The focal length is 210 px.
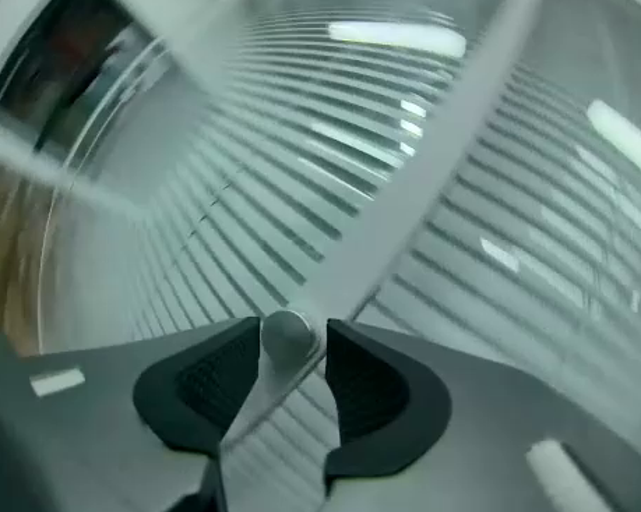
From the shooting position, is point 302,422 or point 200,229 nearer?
point 302,422

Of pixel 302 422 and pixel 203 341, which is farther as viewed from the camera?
pixel 302 422

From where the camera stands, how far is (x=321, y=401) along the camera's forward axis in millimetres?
125

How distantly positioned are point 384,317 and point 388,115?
0.158 meters

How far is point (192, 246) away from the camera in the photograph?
21.1 centimetres

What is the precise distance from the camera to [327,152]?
0.551 feet

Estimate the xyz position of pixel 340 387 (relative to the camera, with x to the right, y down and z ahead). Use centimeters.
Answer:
(1.0, 6.0, 9.2)

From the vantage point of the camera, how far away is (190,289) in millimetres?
199

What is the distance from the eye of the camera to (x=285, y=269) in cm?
16.2

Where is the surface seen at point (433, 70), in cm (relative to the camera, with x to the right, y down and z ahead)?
(11.5, -17.2, 14.5)

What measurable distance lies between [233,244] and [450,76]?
260 mm

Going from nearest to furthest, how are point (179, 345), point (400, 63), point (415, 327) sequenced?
point (179, 345), point (415, 327), point (400, 63)

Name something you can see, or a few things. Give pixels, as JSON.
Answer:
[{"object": "dark framed panel", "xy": [62, 69]}, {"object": "knob", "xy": [286, 336]}]

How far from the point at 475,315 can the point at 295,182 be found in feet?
0.532

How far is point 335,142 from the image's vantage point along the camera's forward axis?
16.7cm

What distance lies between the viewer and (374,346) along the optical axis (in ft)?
0.245

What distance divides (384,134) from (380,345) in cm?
15.3

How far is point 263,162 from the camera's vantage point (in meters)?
0.194
